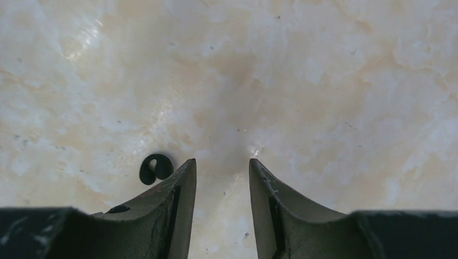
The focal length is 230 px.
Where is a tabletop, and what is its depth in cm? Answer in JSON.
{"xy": [335, 81], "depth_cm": 18.6}
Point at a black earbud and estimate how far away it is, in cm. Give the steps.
Location: (156, 168)
Edge pixels: (139, 174), (171, 161)
Apparent size = √((171 − 139)² + (174 − 161)²) = 35 px
Physical size ≈ 2.8 cm
Distance from the camera = focal length × physical size ÷ apparent size = 230 × 2.8 ÷ 35 = 18.4 cm
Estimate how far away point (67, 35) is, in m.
0.17
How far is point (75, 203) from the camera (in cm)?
19.0
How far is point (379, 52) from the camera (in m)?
0.18
